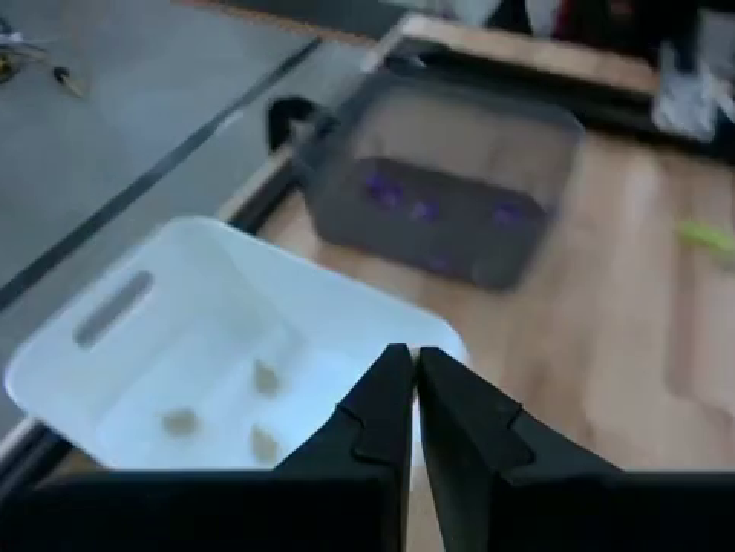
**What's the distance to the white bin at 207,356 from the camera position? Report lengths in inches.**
13 inches

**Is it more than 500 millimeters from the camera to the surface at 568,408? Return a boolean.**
False

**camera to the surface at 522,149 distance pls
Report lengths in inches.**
17 inches

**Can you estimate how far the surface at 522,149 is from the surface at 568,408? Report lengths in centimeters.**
23 centimeters

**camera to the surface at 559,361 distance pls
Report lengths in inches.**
13 inches

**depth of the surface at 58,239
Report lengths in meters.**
1.59 meters

